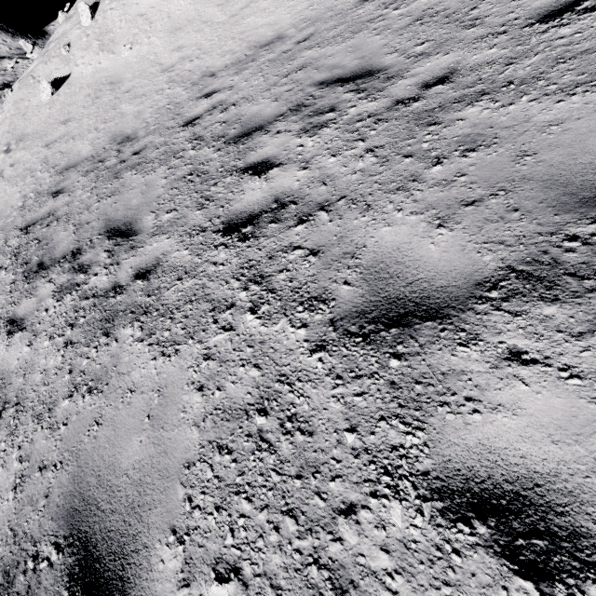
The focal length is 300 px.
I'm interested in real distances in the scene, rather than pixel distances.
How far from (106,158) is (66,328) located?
200 inches

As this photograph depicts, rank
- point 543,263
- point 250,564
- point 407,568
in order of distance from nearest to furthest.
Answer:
point 407,568, point 250,564, point 543,263

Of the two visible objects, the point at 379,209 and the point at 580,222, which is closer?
the point at 580,222

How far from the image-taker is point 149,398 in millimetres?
2535

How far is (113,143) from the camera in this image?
736cm

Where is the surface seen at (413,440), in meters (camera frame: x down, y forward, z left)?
(0.75, 1.58, -0.62)

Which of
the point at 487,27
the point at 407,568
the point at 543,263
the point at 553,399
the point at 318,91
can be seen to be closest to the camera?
the point at 407,568

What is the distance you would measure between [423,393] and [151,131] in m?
7.82

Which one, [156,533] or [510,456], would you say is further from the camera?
[156,533]

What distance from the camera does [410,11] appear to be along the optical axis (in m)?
4.71

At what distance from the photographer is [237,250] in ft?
10.6

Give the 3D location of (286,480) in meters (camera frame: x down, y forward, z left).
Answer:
(1.07, 1.75, 0.07)

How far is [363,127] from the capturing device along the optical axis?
138 inches

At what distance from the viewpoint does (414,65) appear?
12.4 ft

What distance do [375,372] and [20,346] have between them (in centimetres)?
460

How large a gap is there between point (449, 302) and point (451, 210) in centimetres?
82

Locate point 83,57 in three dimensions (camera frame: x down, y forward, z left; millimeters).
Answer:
(-9119, 11289, 8132)

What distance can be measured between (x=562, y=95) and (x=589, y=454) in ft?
9.24

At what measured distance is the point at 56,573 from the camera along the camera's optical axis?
1.98m

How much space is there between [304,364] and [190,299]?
5.15 ft

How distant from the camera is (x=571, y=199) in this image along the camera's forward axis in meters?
1.92

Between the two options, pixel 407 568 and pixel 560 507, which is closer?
pixel 560 507

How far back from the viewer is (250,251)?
3.12 metres
